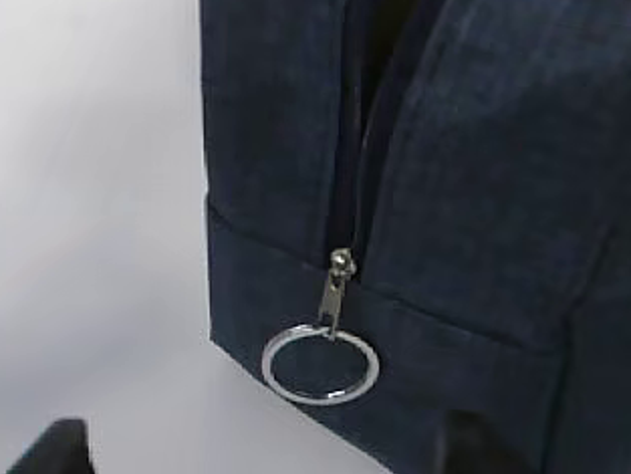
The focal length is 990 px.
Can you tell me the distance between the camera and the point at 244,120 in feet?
0.787

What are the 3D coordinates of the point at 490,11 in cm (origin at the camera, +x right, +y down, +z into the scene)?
(3.3, -4.3, 19.2)

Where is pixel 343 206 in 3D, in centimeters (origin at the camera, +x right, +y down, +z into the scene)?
(0.7, -0.7, 23.6)

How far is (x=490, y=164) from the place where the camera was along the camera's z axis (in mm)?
201

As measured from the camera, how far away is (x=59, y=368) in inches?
13.21

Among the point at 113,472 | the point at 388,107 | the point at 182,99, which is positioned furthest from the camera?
the point at 182,99

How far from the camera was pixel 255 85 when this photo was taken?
0.760 ft

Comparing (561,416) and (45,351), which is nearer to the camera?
(561,416)

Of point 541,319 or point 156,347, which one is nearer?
point 541,319

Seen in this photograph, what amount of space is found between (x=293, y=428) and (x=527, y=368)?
0.350 feet

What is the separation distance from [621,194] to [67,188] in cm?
25.8

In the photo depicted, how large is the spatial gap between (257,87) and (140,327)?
0.464 feet

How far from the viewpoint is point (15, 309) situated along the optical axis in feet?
1.164

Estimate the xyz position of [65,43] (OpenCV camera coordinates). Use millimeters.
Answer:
(-117, -91, 464)

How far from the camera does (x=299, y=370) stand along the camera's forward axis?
282mm

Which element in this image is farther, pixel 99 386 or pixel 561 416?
pixel 99 386

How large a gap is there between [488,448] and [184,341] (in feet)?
0.798

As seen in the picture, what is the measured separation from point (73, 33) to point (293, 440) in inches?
9.84

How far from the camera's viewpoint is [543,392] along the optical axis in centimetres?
23.3

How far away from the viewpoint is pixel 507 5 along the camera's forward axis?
0.627 ft

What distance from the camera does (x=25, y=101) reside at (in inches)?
17.20

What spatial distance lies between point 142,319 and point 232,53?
14.4 cm

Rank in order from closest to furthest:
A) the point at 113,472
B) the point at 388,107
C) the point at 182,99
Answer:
the point at 388,107 < the point at 113,472 < the point at 182,99
